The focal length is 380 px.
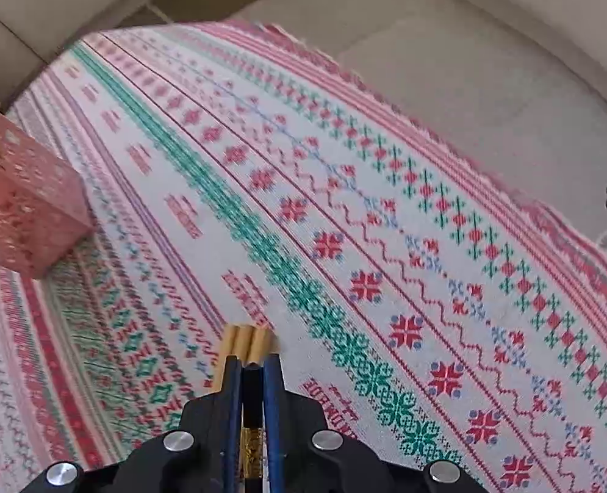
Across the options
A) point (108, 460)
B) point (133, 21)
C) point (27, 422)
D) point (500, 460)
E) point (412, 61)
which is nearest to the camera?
point (500, 460)

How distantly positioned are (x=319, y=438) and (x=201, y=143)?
21.6 cm

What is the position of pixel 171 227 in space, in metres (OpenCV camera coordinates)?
(-0.082, -0.012, 0.224)

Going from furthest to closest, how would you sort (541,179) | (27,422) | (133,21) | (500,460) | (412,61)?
(133,21) → (412,61) → (541,179) → (27,422) → (500,460)

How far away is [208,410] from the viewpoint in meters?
0.089

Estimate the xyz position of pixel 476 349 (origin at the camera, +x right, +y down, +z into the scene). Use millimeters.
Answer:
(82, 46, 157)

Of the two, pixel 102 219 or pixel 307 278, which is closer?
pixel 307 278

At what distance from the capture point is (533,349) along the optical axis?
14.9 centimetres

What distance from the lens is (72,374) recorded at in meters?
0.203

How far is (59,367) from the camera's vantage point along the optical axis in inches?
8.18

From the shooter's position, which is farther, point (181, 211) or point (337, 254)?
point (181, 211)

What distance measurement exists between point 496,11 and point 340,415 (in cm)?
79.5

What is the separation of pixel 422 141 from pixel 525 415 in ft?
0.501

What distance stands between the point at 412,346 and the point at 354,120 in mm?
135

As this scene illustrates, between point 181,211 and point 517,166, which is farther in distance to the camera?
point 517,166

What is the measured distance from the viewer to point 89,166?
0.895ft

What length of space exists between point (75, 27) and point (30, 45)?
14.6cm

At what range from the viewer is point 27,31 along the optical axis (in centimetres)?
71.3

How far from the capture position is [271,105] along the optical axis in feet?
0.793

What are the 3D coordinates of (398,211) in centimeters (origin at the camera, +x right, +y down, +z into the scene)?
(4.9, -1.9, 19.2)

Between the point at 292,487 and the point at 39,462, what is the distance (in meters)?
0.237

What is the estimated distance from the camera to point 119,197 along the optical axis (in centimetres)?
24.8

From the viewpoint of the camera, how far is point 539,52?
0.523 meters
